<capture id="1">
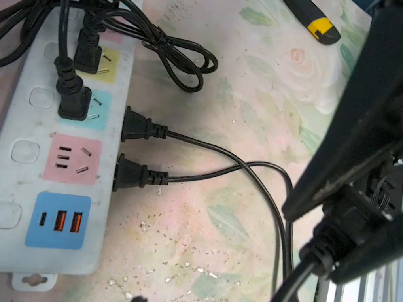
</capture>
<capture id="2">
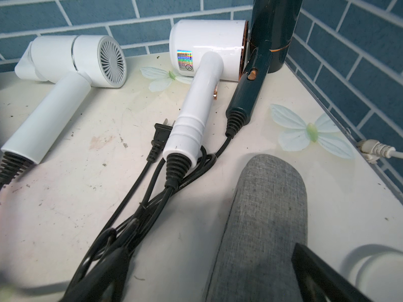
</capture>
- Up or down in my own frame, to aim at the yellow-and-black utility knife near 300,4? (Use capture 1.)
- Move the hand up.
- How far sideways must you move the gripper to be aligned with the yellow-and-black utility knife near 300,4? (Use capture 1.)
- Best guess: 12.7 centimetres right.
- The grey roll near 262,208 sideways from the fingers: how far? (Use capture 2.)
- For the grey roll near 262,208: 4.2 centimetres right.
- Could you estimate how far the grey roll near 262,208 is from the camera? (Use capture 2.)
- 12.6 centimetres, roughly.
